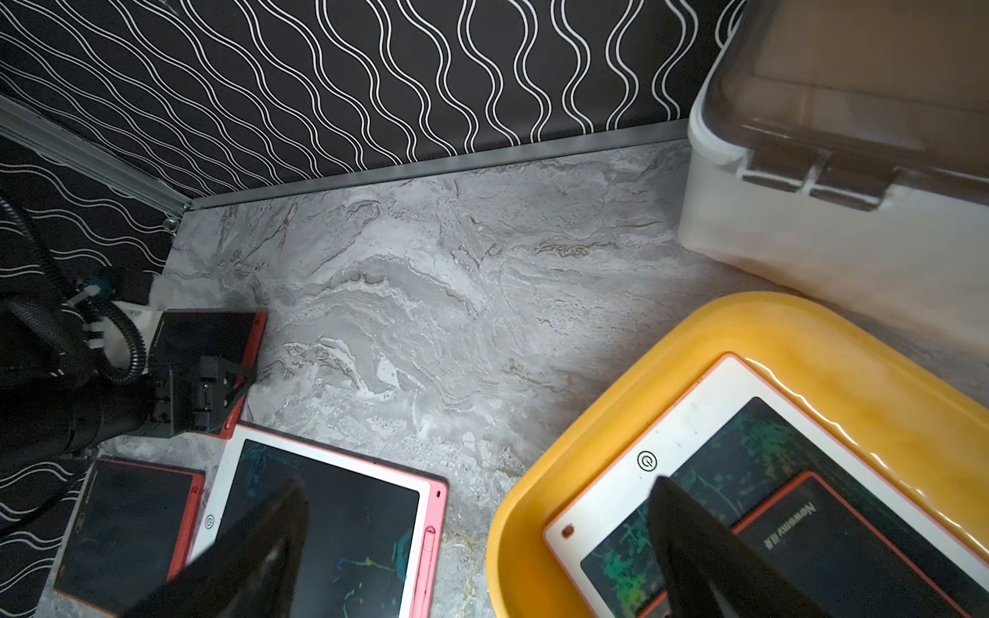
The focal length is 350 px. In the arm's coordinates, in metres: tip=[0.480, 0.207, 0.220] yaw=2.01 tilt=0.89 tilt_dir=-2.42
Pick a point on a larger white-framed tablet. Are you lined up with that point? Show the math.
Larger white-framed tablet: at (616, 482)
Spot straight below the gripper: (560, 473)
Error right in the picture ≈ 0.035 m
Error up in the picture ≈ -0.006 m
Picture right, in the arm's axes = (cos(yaw), sin(yaw)) = (cos(2.01), sin(2.01)) = (-0.425, 0.905)
Picture up, in the arm's axes = (-sin(yaw), cos(yaw)) = (-0.905, -0.425)
Move = error right × picture right + error up × picture up = 0.035 × (-0.425, 0.905) + (-0.006) × (-0.905, -0.425) = (-0.009, 0.034) m
New position = tip + move = (0.480, 0.207) + (-0.009, 0.034) = (0.471, 0.241) m
Distance to move = √((-0.009)² + 0.034²) = 0.035 m
Lined up (within 0.02 m)? 0.035 ≥ 0.02, so no
